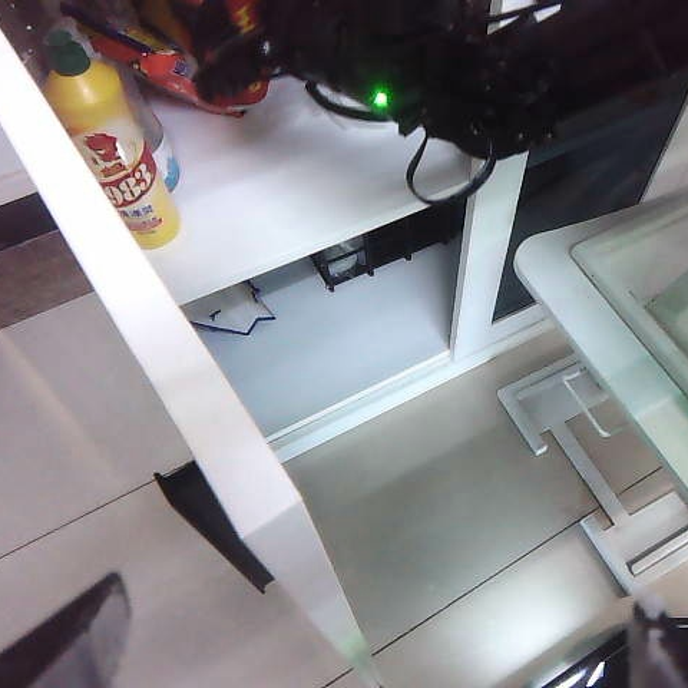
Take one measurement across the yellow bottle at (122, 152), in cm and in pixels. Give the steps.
Actual size ≈ 21.8 cm
Endpoints: (50, 34), (174, 236)
Size in the image = √((174 - 50)² + (236 - 34)²) = 237 px
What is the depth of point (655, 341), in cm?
78.7
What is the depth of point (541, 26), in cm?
37.8
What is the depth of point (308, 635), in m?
0.98
